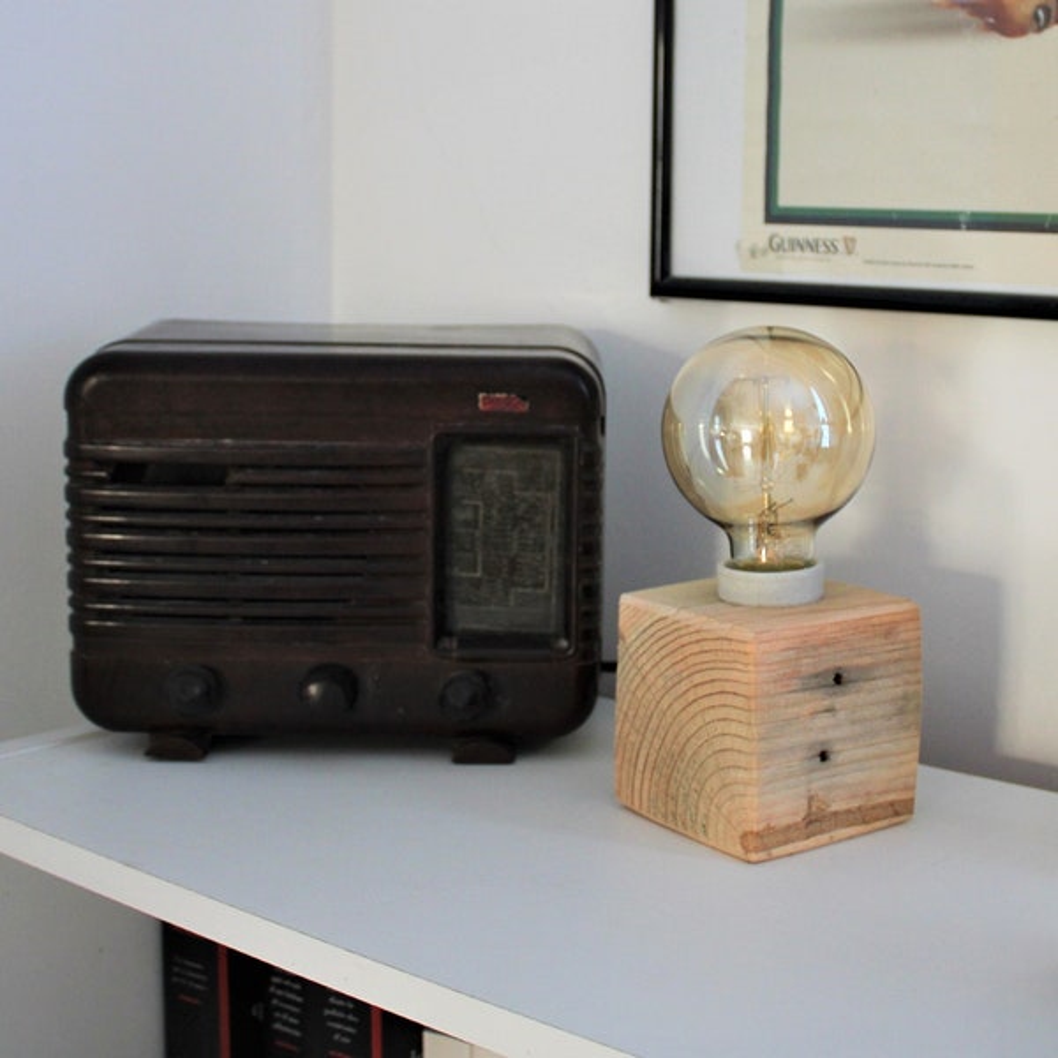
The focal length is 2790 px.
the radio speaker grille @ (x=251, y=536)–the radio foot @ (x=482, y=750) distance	0.14 m.
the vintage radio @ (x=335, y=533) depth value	1.27 m.
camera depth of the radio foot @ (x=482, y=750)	1.28 m.
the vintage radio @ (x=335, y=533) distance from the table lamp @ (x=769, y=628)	0.23 m.
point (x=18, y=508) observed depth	1.38 m.
